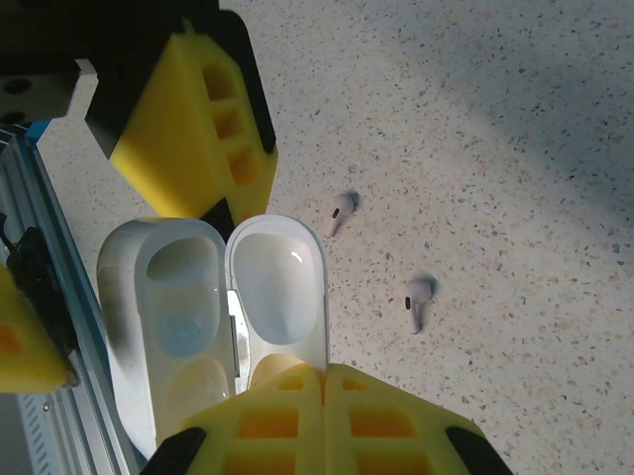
> The open case located at (x=277, y=286) is how far from the camera? [inches] Reply in plain English.
I'd say 3.4 inches.
> The table located at (x=515, y=148) and the spot at pixel (x=125, y=278): which of them is farther from the lens? Reply in plain English.
That's the table located at (x=515, y=148).
> Tell me which of the spot at pixel (x=109, y=323) and the spot at pixel (x=387, y=33) sits nearer to the lens. Reply in plain English.
the spot at pixel (x=109, y=323)
> I need to know: is the spot at pixel (x=159, y=292) over 4.7 inches from the camera?
Nope
